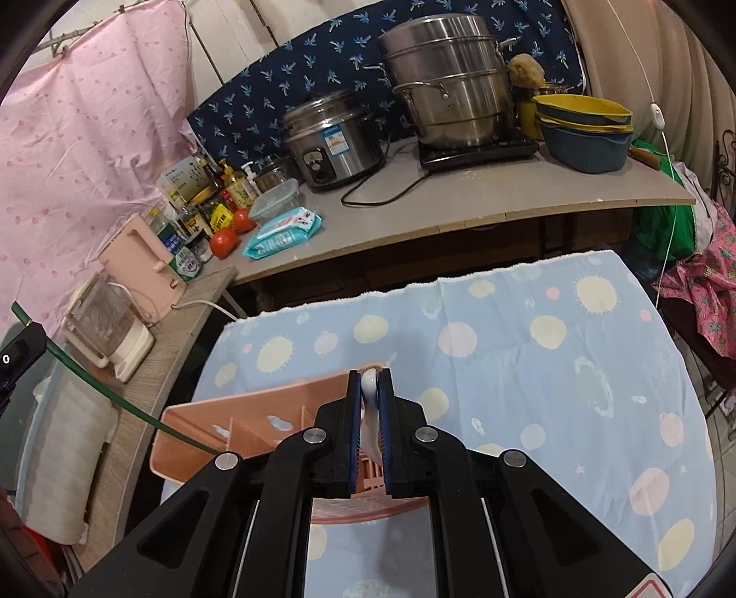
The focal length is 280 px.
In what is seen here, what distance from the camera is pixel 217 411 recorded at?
0.593 ft

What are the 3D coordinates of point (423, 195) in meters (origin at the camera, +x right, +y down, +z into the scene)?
(0.108, -0.231, 0.539)

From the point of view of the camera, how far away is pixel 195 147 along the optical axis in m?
0.904

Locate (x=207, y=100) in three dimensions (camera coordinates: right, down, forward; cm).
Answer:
(-63.6, -81.9, 75.3)

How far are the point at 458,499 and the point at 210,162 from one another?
1.245 meters

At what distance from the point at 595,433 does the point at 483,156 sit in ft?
1.878

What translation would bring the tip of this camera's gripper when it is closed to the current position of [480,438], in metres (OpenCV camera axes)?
(0.101, 0.082, 0.100)

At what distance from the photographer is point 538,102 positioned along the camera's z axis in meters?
0.391

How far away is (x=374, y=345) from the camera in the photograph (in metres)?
0.349

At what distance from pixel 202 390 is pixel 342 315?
264 millimetres

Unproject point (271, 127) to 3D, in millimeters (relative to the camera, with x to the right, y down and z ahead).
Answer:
(-373, -688, 876)

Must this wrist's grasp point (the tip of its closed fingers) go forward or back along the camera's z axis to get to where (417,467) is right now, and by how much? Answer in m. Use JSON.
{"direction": "back", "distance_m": 0.059}

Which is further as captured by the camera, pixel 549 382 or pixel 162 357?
pixel 162 357

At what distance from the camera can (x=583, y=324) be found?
0.259 m

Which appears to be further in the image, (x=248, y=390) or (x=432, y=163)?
(x=432, y=163)

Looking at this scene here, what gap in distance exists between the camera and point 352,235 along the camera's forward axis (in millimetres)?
522

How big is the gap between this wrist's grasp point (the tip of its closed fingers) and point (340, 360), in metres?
0.227

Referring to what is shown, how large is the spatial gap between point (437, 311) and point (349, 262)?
0.333m

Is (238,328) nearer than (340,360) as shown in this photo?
No

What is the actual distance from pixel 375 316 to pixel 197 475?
333 millimetres

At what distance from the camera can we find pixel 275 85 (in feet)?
2.397

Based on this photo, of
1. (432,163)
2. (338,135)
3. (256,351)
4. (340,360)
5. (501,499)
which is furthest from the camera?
(338,135)

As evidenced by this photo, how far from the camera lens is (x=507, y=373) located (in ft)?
0.861

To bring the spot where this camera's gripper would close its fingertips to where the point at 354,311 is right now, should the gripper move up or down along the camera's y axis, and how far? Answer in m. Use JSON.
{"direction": "up", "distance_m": 0.033}

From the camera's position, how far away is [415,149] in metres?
0.789

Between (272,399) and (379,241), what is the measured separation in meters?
0.368

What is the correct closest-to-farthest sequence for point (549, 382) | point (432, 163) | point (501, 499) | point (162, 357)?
1. point (501, 499)
2. point (549, 382)
3. point (162, 357)
4. point (432, 163)
